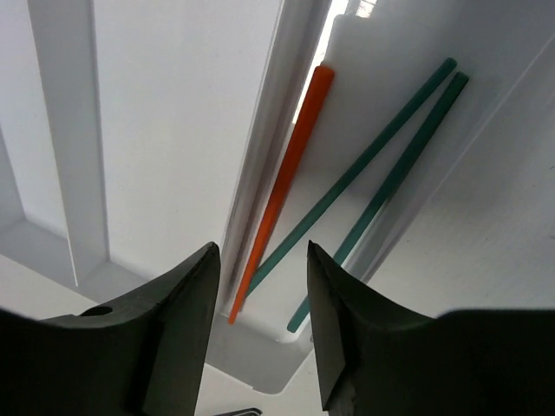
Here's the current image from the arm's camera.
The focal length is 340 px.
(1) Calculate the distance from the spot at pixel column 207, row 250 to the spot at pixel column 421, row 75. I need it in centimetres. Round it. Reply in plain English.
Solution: From the spot at pixel column 207, row 250 to the spot at pixel column 421, row 75 it is 11 cm.
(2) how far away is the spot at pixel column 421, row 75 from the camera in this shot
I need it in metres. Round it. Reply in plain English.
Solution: The spot at pixel column 421, row 75 lies at roughly 0.13 m from the camera.
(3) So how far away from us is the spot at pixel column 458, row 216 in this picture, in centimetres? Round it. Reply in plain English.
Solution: From the lens, the spot at pixel column 458, row 216 is about 16 cm away.
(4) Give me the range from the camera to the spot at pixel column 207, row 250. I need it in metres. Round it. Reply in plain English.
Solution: The distance from the camera to the spot at pixel column 207, row 250 is 0.13 m.
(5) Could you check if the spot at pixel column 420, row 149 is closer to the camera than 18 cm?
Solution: Yes
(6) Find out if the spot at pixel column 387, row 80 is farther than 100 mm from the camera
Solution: Yes
